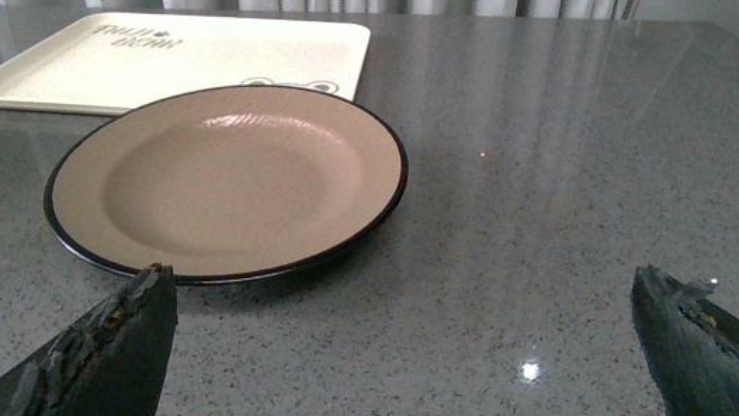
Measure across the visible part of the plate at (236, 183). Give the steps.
Physical size ≈ 21.4 cm
Edge pixels: (45, 210), (406, 159)
Size in the image = sqrt((406 - 45)^2 + (210 - 159)^2) = 365 px
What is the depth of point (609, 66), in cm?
63.0
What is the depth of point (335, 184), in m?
0.375
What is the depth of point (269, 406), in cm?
25.9
